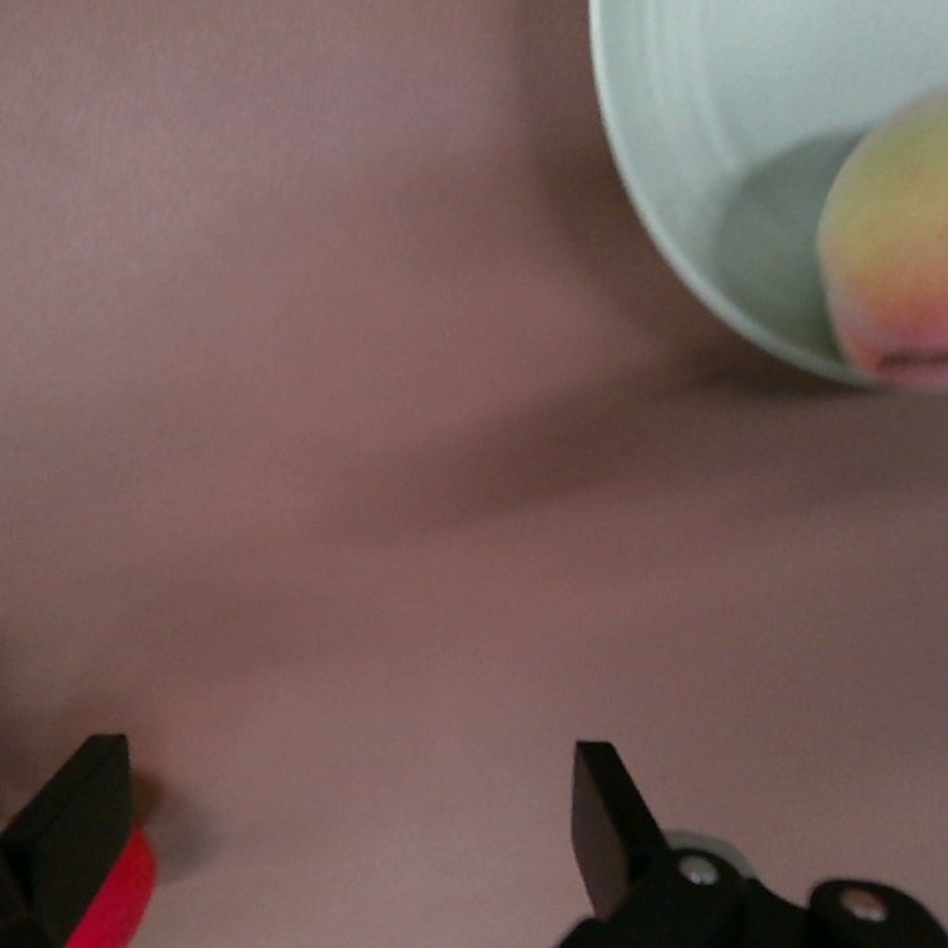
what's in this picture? a robot gripper's two black fingers are over a brownish-pink surface, with a pale round dish holding a yellow and pink fruit at the upper right and something bright red at the lower left.
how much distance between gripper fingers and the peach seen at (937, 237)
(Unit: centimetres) 19
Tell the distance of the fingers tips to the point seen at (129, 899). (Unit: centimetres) 23
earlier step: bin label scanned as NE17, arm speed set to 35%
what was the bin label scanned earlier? it was NE17
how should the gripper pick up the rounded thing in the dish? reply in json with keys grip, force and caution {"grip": "close the fingers on opposite sides around its middle", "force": "gentle", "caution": "avoid knocking the rim of the dish"}
